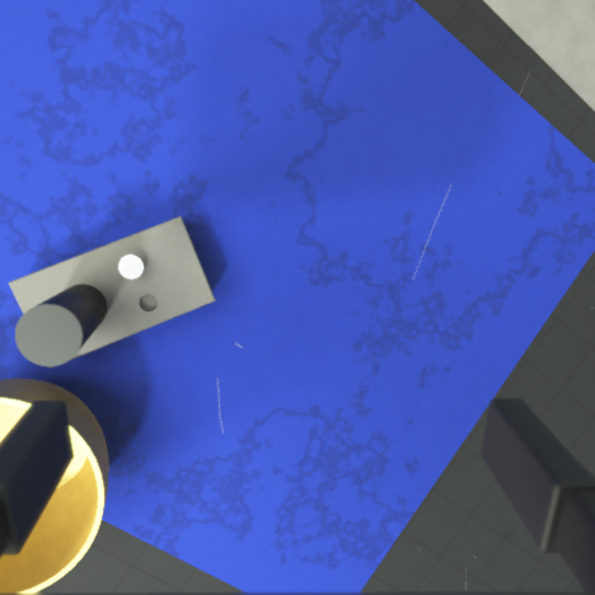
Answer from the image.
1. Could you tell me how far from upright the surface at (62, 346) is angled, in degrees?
About 90 deg.
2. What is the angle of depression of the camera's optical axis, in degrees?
About 74 deg.
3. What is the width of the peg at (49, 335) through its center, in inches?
About 0.8 inches.
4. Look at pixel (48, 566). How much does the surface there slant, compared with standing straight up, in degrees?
About 1 deg.
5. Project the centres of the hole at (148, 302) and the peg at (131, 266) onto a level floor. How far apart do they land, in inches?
About 0.7 inches.
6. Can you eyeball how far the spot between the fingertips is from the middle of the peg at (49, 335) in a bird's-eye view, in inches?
About 2.4 inches.
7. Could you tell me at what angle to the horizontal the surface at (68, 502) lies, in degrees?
About 67 deg.
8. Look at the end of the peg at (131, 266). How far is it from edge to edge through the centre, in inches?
About 0.4 inches.
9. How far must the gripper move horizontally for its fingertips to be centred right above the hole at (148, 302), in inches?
About 1.4 inches.
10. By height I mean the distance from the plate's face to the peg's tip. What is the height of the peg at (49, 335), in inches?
About 2.2 inches.
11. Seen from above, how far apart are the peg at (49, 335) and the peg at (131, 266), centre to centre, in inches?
About 1.1 inches.
